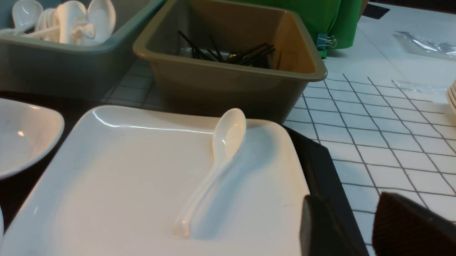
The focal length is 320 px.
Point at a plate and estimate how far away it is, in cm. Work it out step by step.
Position in the image: (142, 170)
Edge pixels: (38, 180), (306, 180)
Apparent span = 306 - 38 = 268 px
Actual span: about 24.4 cm
Distance = focal length * actual span / apparent span = 320 * 24.4 / 268 = 29.1 cm
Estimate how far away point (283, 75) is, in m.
0.36
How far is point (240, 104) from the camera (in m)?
0.41
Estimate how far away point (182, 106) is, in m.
0.42
